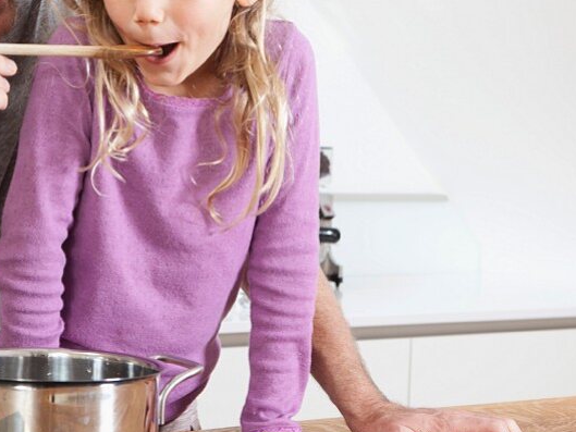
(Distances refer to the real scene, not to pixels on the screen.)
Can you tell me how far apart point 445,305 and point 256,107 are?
5.36ft

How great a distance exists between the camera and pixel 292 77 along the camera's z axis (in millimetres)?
1361

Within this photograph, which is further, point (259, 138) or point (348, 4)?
point (348, 4)

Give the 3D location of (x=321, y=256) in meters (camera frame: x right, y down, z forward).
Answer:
(0.07, 0.08, 2.98)

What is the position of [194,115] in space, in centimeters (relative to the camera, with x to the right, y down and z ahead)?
(-9, -9, 130)

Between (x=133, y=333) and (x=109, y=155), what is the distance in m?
0.17

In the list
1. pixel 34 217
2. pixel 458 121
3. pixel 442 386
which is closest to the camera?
pixel 34 217

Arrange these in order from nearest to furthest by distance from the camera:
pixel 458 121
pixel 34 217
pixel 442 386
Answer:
1. pixel 34 217
2. pixel 442 386
3. pixel 458 121

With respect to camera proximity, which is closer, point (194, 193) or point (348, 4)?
point (194, 193)

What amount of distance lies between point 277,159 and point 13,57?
1.08 feet

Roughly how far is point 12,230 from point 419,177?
239 cm

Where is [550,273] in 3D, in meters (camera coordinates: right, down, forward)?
(0.65, 0.14, 3.55)

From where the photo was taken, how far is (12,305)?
122 cm

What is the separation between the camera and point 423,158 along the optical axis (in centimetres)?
353

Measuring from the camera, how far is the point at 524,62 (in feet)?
9.98

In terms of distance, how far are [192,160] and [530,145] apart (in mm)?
2067

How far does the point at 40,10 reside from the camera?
1426mm

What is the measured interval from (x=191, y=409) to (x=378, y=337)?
4.07ft

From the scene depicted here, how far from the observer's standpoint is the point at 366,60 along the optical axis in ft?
11.0

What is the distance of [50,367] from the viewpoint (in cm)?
102

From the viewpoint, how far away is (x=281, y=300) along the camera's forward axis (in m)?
1.30

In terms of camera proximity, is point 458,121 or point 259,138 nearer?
point 259,138

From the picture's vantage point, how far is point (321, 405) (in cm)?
266
